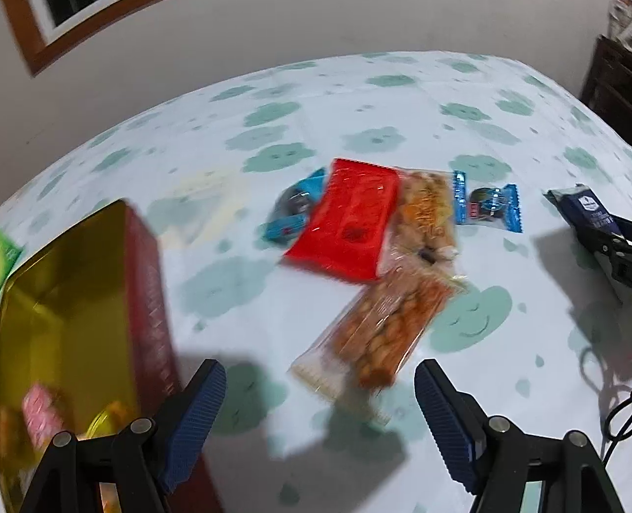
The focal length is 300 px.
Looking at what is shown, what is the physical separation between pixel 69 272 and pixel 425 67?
0.55 meters

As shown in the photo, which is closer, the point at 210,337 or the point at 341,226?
the point at 210,337

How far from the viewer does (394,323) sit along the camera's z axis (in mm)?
153

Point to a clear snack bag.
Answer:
[426, 210]

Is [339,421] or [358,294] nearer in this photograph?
[339,421]

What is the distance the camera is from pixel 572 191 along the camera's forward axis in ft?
0.74

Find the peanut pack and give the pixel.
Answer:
(382, 328)

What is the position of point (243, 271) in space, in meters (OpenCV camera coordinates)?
(-0.050, 0.010, 0.206)

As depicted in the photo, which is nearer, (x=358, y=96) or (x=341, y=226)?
(x=341, y=226)

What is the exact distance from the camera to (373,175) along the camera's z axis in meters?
0.23

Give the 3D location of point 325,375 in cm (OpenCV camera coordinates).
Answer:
(0.5, 6.5, 15.9)

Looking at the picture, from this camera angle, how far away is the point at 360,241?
0.19 m

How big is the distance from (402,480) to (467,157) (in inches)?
10.78

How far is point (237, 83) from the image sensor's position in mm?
419

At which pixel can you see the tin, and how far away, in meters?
[72, 304], 0.207 meters

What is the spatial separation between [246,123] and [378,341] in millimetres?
294

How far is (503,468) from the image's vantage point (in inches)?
1.86

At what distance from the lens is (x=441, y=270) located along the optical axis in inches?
6.80

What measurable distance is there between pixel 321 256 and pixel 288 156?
132 mm

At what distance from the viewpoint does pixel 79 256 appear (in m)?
0.21
